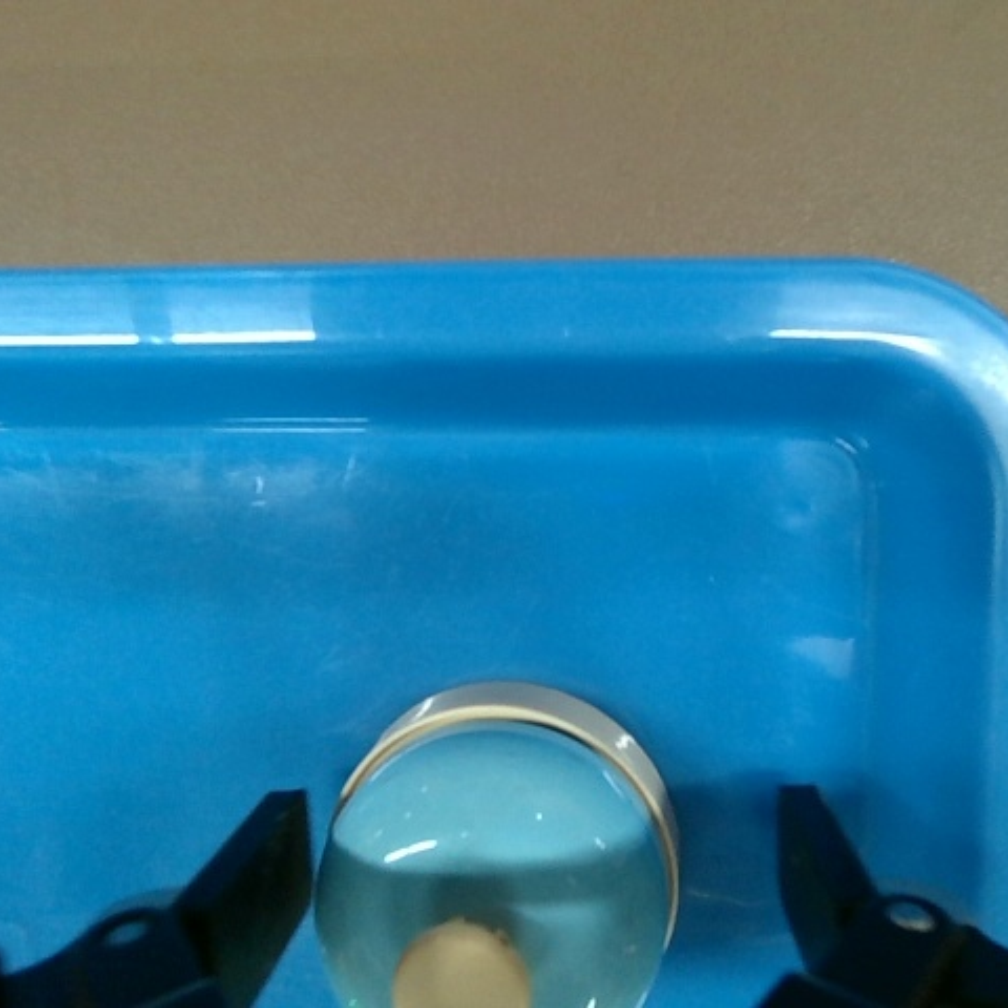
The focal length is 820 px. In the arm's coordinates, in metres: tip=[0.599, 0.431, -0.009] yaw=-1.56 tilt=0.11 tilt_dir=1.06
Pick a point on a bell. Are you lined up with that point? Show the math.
Bell: pixel (502, 851)
Spot straight below the gripper: (543, 803)
Gap right in the image ≈ 0.000 m
Gap up in the image ≈ 0.010 m, after correcting for the viewing angle (in raw pixels, the point is below the landing spot)
Image right, in the arm's axes = (cos(yaw), sin(yaw)) = (cos(-1.56), sin(-1.56)) = (0.011, -1.000)
Image up, in the arm's axes = (-sin(yaw), cos(yaw)) = (1.000, 0.011)
Move = gap right × image right + gap up × image up = 0.000 × (0.011, -1.000) + 0.010 × (1.000, 0.011) = (0.010, 0.000) m
Goal = tip + move = (0.599, 0.431) + (0.010, 0.000) = (0.609, 0.431) m
Length of the move = √(0.010² + 0.000²) = 0.010 m
Lined up (within 0.02 m)? 0.010 < 0.02, so yes
